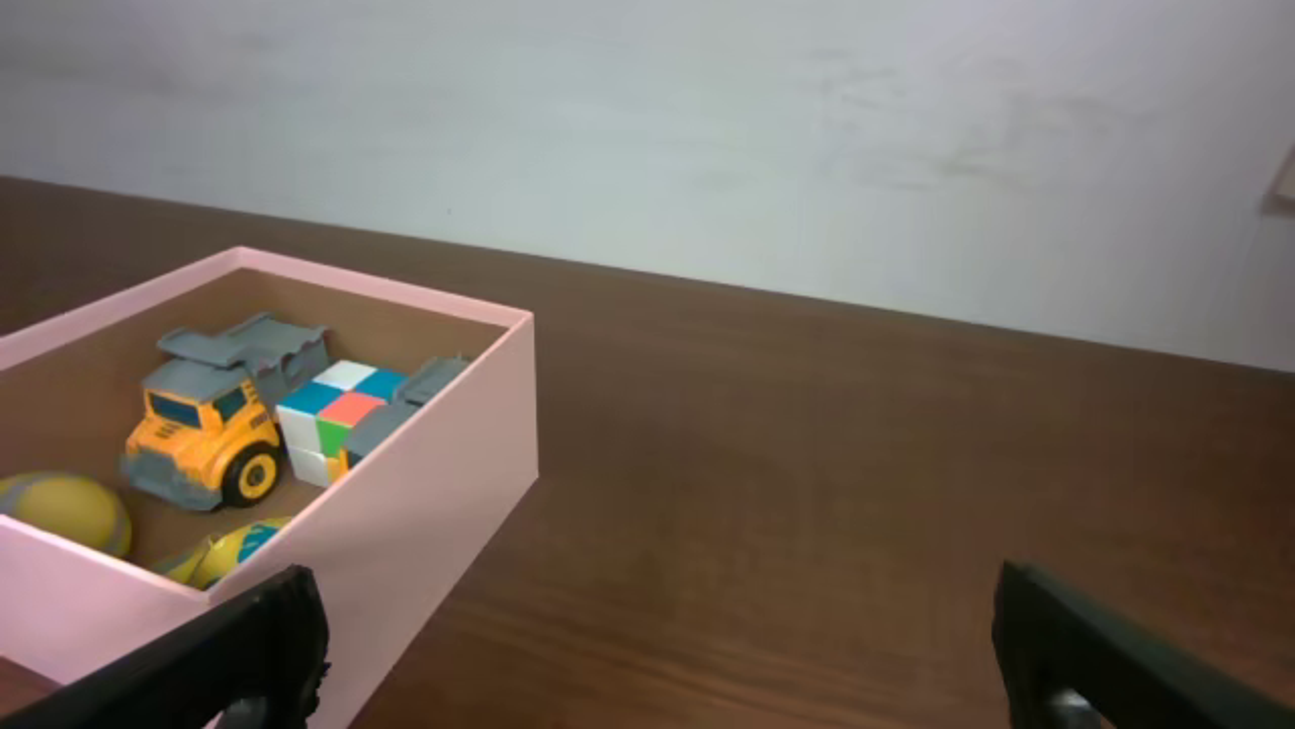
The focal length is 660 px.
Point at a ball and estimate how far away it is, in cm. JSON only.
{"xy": [55, 503], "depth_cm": 26.1}
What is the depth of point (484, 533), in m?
0.325
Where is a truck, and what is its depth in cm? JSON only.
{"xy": [205, 444], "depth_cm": 31.1}
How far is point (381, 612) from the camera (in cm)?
24.9
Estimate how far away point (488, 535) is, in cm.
32.8
